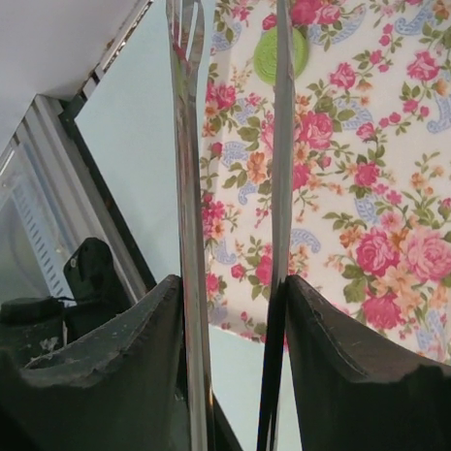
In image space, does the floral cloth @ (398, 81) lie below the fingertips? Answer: No.
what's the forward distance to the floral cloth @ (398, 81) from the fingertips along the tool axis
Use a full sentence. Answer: The gripper's remaining advance to be level with the floral cloth is 0.171 meters.
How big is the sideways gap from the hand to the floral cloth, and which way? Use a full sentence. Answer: To line the gripper up with the floral cloth, it needs to move 0.109 meters to the right.
